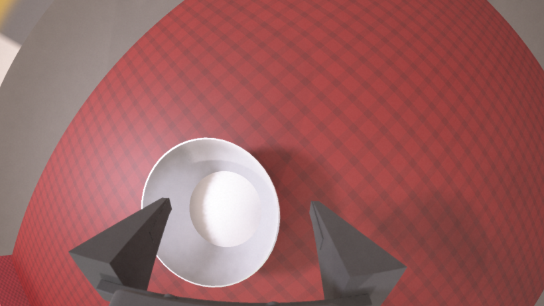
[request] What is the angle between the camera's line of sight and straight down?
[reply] 12 degrees
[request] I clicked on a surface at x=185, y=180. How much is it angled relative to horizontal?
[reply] 57 degrees
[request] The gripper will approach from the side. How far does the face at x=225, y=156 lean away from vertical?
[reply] 27 degrees
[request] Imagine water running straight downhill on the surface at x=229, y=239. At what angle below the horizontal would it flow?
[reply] 0 degrees
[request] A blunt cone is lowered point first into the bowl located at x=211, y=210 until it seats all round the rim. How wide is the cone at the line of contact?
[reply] 0.144 meters
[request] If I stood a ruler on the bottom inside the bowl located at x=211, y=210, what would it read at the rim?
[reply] 0.065 meters
